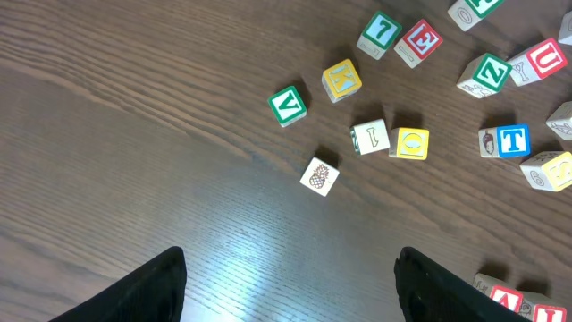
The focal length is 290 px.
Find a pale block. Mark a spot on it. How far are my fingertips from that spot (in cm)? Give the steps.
Where the fingertips would meet: pixel (285, 263), depth: about 9.5 cm
Pale block: pixel (320, 174), depth: about 29.1 cm
Ahead = object depth - fingertip depth = 29.1 - 9.5 = 19.6 cm
Right of the fingertips: about 3.3 cm
Down from the fingertips: about -2.0 cm
Total distance = sqrt(ahead^2 + right^2 + down^2) = sqrt(19.6^2 + 3.3^2 + (-2.0)^2) = 20.0 cm
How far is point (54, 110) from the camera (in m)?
0.338
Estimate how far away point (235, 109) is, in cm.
32.6
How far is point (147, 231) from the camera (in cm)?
33.4
